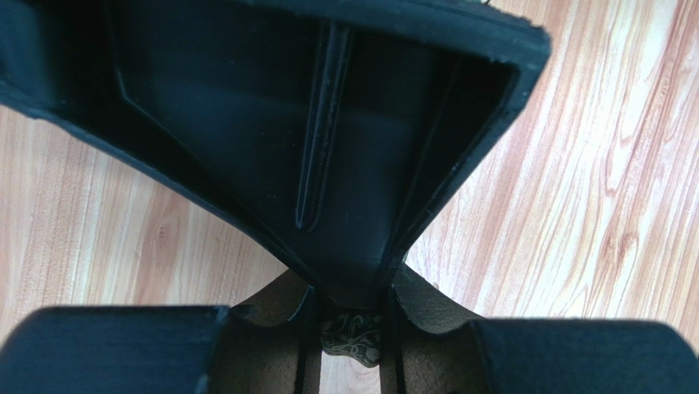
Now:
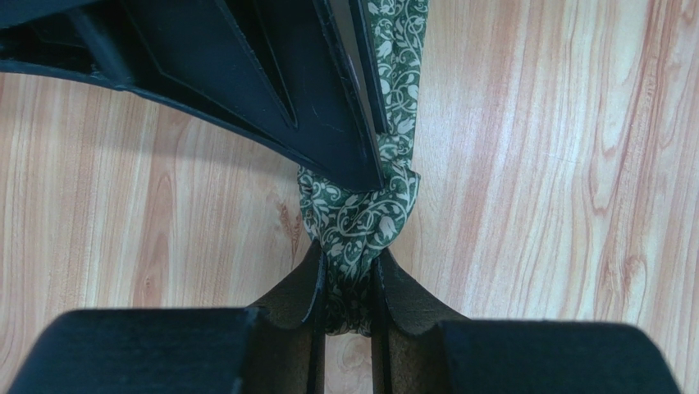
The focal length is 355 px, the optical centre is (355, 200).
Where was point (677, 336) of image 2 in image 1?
[650, 301]
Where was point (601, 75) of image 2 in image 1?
[629, 70]
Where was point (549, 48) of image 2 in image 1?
[591, 37]
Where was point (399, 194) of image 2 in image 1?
moved
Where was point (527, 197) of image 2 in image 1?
[554, 174]
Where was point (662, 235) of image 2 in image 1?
[653, 216]
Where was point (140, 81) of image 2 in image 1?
moved
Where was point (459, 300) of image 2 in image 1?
[485, 264]
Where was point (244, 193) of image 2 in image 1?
hidden
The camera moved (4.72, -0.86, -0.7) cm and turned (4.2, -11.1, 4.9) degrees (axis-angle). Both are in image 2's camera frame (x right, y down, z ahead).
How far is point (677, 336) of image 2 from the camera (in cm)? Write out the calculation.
In image 1: (650, 301)
Lens distortion: small
Without the rotation = (650, 301) rotated by (-4.2, 11.1, -4.9) degrees = (813, 320)
Disparity in x = 813 − 677 = 136 px
Pixels from centre = 813 − 355 = 458 px
Depth = (focal length × move right − pixels from centre × move ahead) ÷ disparity = (355 × 4.72 − 458 × (-0.7)) ÷ 136 = (1675.6 − (-320.6)) ÷ 136 = 1996.2 ÷ 136 = 14.7 cm
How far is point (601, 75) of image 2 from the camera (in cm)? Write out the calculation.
In image 1: (629, 70)
Lens distortion: small
Without the rotation = (629, 70) rotated by (-4.2, 11.1, -4.9) degrees = (734, 48)
Disparity in x = 734 − 601 = 133 px
Pixels from centre = 734 − 355 = 379 px
Depth = (focal length × move right − pixels from centre × move ahead) ÷ disparity = (355 × 4.72 − 379 × (-0.7)) ÷ 133 = (1675.6 − (-265.3)) ÷ 133 = 1940.9 ÷ 133 = 14.6 cm
